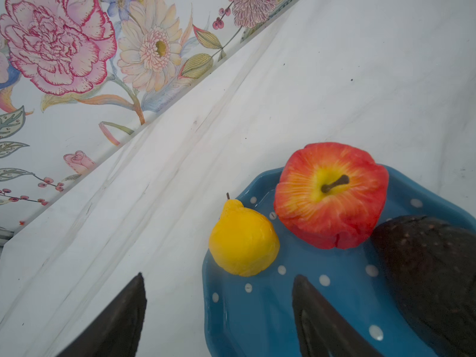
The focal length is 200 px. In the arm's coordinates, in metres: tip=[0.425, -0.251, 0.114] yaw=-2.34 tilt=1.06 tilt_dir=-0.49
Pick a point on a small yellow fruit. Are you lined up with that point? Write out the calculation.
Small yellow fruit: at (244, 242)
Spot straight below the gripper: (267, 292)
Offset right in the picture ≈ 0.000 m
Offset up in the picture ≈ 0.028 m
Picture right, in the arm's axes = (cos(yaw), sin(yaw)) = (cos(-2.34), sin(-2.34)) = (-0.696, -0.718)
Picture up, in the arm's axes = (-sin(yaw), cos(yaw)) = (0.718, -0.696)
Move = offset right × picture right + offset up × picture up = 0.000 × (-0.696, -0.718) + 0.028 × (0.718, -0.696) = (0.020, -0.019) m
Target = tip + move = (0.425, -0.251) + (0.020, -0.019) = (0.445, -0.270) m
Distance to move = √(0.020² + (-0.019)²) = 0.028 m
Lined up (within 0.02 m)? 0.028 ≥ 0.02, so no
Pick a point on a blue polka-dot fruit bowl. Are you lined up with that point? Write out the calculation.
Blue polka-dot fruit bowl: at (248, 311)
Spot straight below the gripper: (267, 292)
Offset right in the picture ≈ -0.017 m
Offset up in the picture ≈ -0.012 m
Picture right, in the arm's axes = (cos(yaw), sin(yaw)) = (cos(-2.34), sin(-2.34)) = (-0.696, -0.718)
Picture up, in the arm's axes = (-sin(yaw), cos(yaw)) = (0.718, -0.696)
Move = offset right × picture right + offset up × picture up = -0.017 × (-0.696, -0.718) + (-0.012) × (0.718, -0.696) = (0.003, 0.021) m
Target = tip + move = (0.425, -0.251) + (0.003, 0.021) = (0.428, -0.230) m
Distance to move = √(0.003² + 0.021²) = 0.021 m
Lined up (within 0.02 m)? 0.021 ≥ 0.02, so no
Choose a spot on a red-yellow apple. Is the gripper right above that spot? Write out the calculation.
Red-yellow apple: at (333, 184)
Spot straight below the gripper: (267, 292)
Offset right in the picture ≈ 0.062 m
Offset up in the picture ≈ 0.050 m
Picture right, in the arm's axes = (cos(yaw), sin(yaw)) = (cos(-2.34), sin(-2.34)) = (-0.696, -0.718)
Picture up, in the arm's axes = (-sin(yaw), cos(yaw)) = (0.718, -0.696)
Move = offset right × picture right + offset up × picture up = 0.062 × (-0.696, -0.718) + 0.050 × (0.718, -0.696) = (-0.007, -0.079) m
Target = tip + move = (0.425, -0.251) + (-0.007, -0.079) = (0.418, -0.330) m
Distance to move = √((-0.007)² + (-0.079)²) = 0.079 m
Lined up (within 0.02 m)? 0.079 ≥ 0.02, so no
